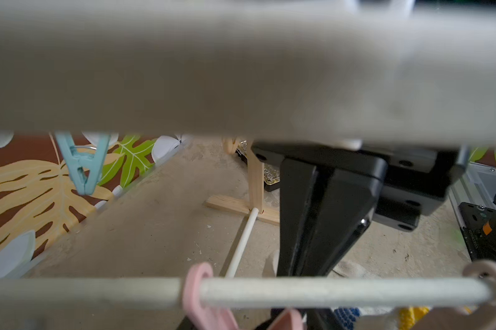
1. How far do the fingertips need to slide left or right to match up with the white rod at column 242, row 244?
A: 36 millimetres to the left
B: 36 millimetres to the right
A
2. Does the TCP fall short of the white rod at column 242, row 244 after 100 millimetres along its heading?
A: No
B: Yes
B
